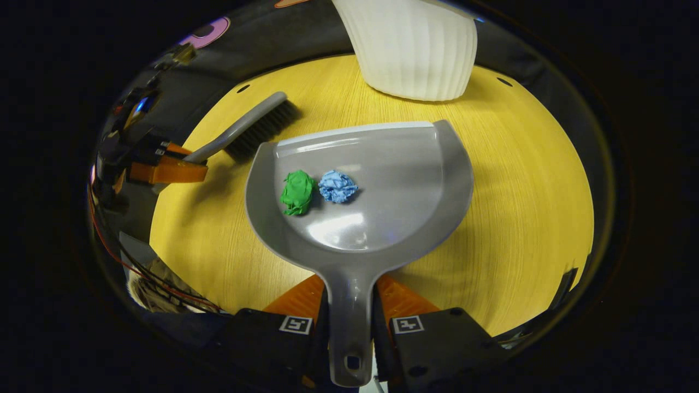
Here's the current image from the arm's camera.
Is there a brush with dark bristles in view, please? Yes, there is.
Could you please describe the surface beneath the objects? A yellow, wood-like surface.
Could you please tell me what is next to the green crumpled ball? A blue crumpled ball is next to it.
Report the depth value at the dustpan at (x=382, y=180). In millimetres, please. Roughly 178mm.
Camera-to-surface at (x=244, y=181) range? In millimetres, please. Roughly 214mm.
